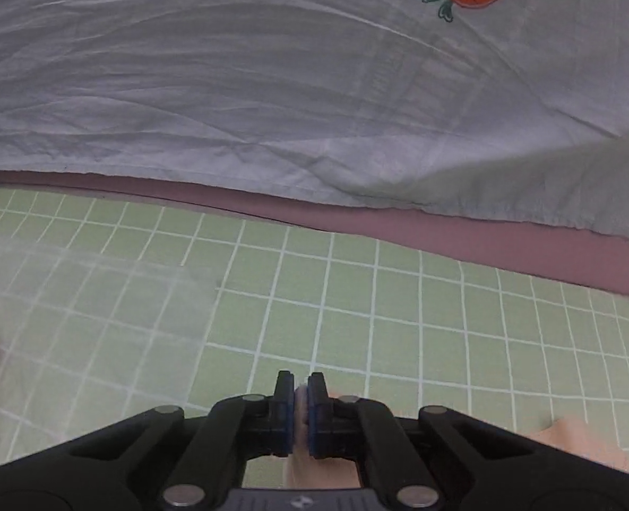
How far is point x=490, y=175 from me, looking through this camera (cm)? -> approx. 29.2 cm
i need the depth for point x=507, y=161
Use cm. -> approx. 27.5 cm
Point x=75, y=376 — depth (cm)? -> approx. 23.1 cm
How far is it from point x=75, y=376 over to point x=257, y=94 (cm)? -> approx. 25.1 cm
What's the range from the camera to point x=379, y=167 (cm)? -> approx. 30.3 cm
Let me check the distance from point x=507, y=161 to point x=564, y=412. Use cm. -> approx. 20.3 cm
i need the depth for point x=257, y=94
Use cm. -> approx. 29.1 cm
